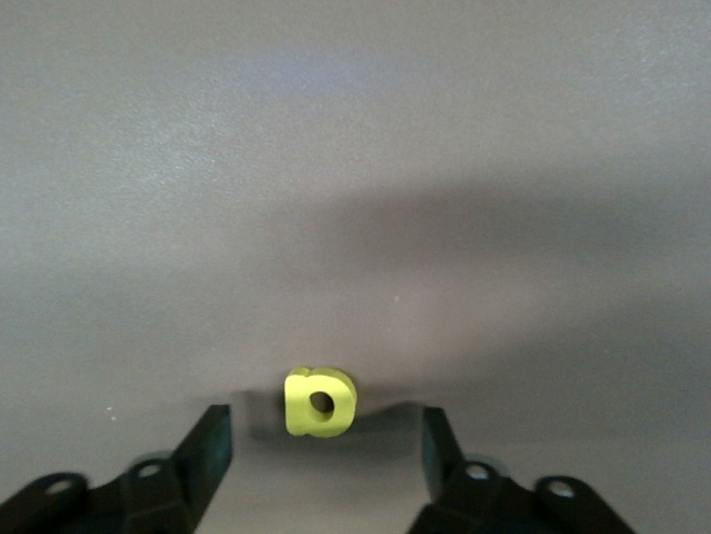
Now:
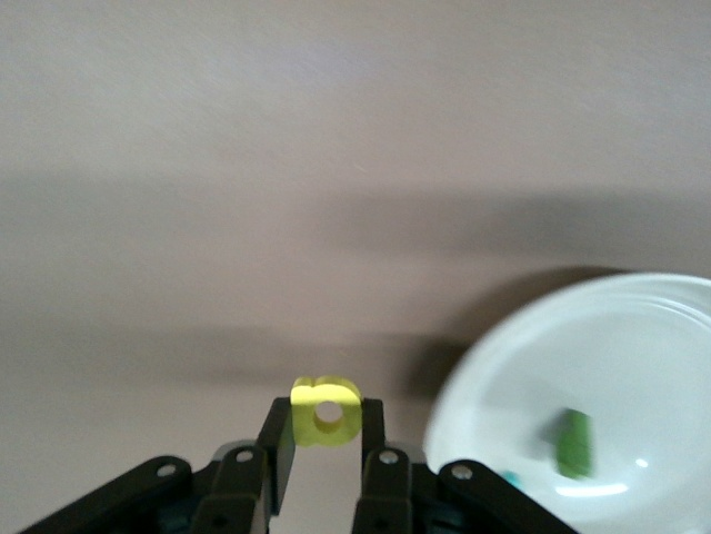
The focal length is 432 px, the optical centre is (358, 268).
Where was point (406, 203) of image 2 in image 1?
out of view
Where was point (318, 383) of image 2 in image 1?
moved
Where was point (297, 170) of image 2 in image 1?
[649, 143]
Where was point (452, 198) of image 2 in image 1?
out of view
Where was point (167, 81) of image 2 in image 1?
[441, 59]
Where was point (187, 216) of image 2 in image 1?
[486, 248]
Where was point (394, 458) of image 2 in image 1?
on the gripper
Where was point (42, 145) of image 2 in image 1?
[269, 193]
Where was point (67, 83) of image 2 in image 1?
[298, 98]
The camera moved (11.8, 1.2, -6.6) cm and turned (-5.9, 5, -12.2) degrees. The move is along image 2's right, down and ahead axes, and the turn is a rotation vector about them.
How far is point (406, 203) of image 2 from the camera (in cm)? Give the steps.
Same point in image 1: out of view, so can't triangulate
Depth by eye ≈ 20.9 cm
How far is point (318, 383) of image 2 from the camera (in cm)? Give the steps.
Same point in image 1: it moved, so can't triangulate
Depth by eye ≈ 15.1 cm
